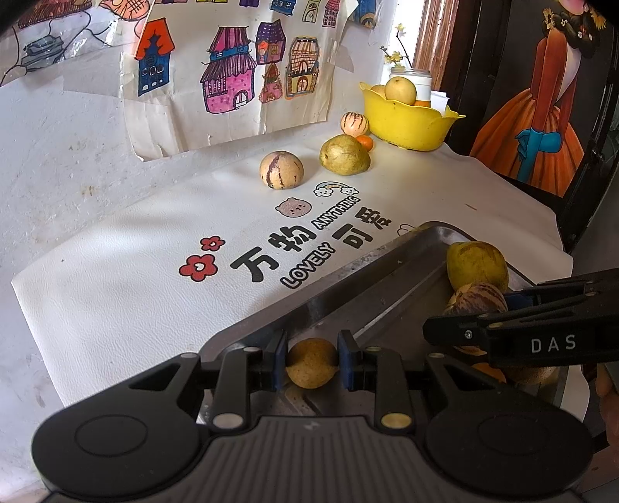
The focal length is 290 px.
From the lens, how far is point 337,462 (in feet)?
0.15

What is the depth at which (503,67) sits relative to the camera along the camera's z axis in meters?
0.56

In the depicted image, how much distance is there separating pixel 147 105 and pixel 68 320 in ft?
0.71

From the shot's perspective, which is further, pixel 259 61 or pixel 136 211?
pixel 259 61

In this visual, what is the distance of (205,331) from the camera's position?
7.06 inches

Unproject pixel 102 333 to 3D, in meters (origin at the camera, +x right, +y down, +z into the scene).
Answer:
(-0.147, 0.046, 0.159)

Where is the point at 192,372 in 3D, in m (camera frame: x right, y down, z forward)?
(-0.039, 0.034, 0.084)

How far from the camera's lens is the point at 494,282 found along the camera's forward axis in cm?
19.2

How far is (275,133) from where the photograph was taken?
0.40m

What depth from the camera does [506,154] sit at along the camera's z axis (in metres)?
0.77

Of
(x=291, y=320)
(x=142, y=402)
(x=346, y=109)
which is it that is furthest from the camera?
(x=346, y=109)

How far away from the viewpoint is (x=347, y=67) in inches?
17.86

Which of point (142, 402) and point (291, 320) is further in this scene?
point (291, 320)

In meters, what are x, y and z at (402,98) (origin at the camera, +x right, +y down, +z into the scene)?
(0.154, -0.287, 0.405)

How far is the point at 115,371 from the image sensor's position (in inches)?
5.67

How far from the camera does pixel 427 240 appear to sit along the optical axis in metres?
0.28

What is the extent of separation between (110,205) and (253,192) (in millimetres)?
165

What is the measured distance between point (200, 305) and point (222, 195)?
0.495ft

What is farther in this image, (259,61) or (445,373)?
(259,61)

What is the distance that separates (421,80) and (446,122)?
92mm

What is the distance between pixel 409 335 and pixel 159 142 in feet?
0.95

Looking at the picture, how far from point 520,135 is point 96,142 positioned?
3.644 feet

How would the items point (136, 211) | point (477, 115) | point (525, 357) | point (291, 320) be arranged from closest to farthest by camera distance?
point (525, 357), point (291, 320), point (136, 211), point (477, 115)
